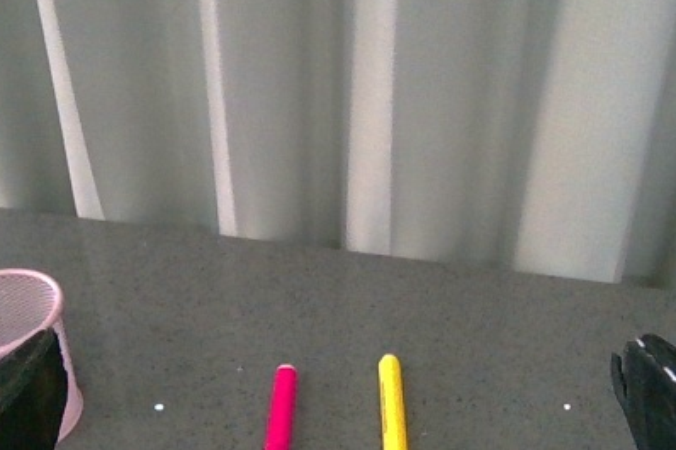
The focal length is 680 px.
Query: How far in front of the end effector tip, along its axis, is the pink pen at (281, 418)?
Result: 0.250 metres more.
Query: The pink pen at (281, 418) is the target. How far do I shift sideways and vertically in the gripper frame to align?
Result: Move the gripper 0.005 metres left and 0.289 metres down.
